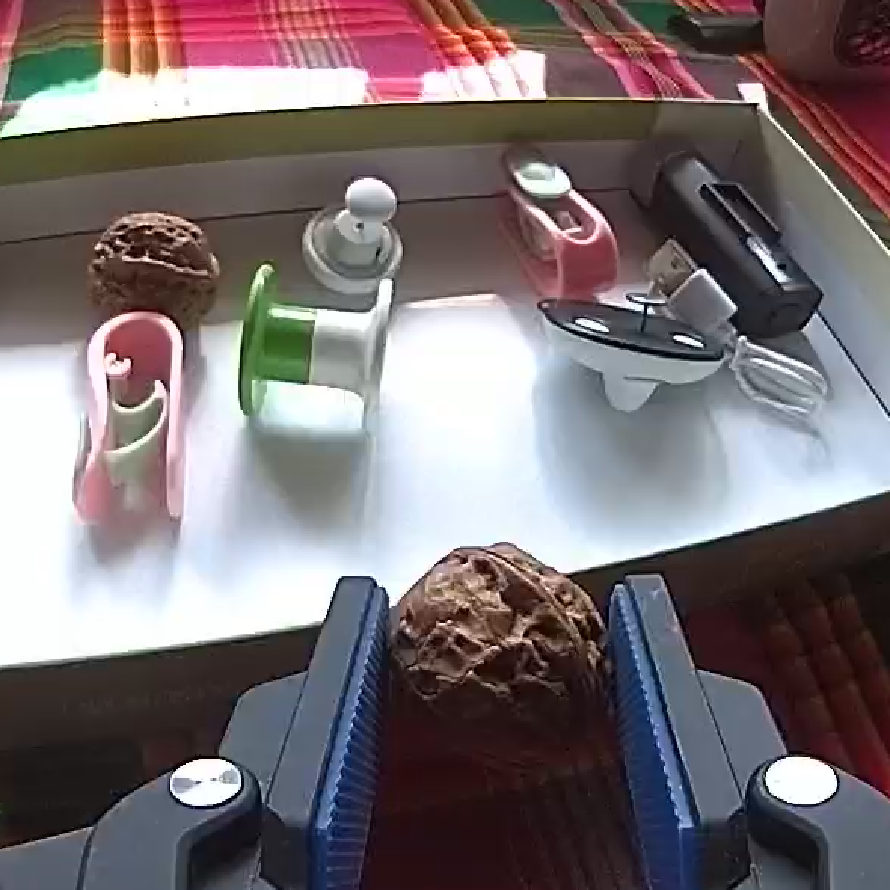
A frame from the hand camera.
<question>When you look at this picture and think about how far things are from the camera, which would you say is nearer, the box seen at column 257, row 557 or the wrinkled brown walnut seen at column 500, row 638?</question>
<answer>wrinkled brown walnut</answer>
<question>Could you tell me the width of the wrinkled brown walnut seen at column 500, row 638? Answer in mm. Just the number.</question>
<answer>28</answer>
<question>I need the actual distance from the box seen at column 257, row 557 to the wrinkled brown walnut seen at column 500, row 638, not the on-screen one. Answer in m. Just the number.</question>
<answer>0.093</answer>
